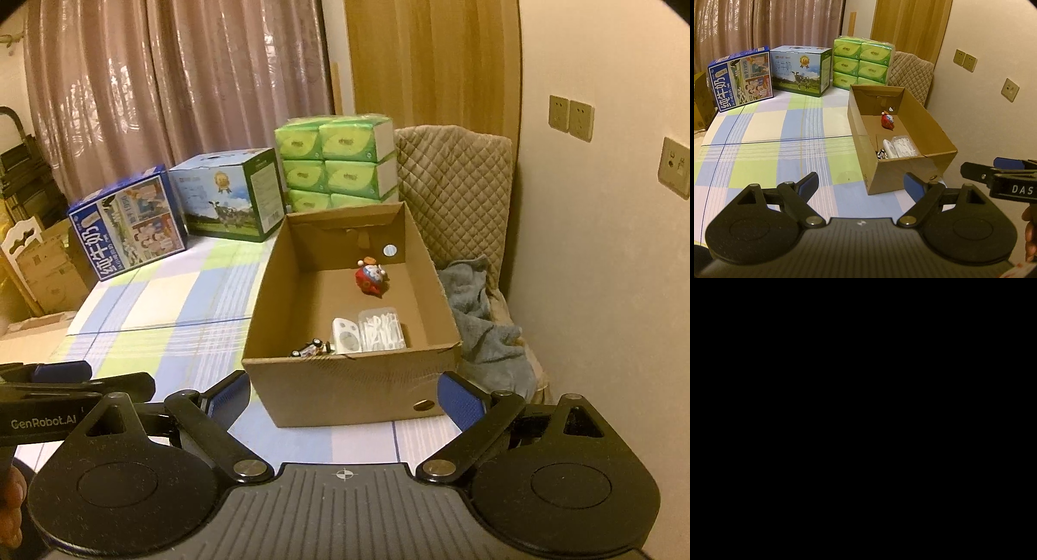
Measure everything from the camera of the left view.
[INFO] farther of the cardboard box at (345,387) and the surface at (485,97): The surface at (485,97)
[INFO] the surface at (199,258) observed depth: 29 inches
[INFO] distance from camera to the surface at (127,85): 45 inches
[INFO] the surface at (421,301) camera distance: 19 inches
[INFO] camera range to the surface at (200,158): 29 inches
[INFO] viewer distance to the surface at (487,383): 27 inches
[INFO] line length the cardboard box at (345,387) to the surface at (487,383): 21 inches
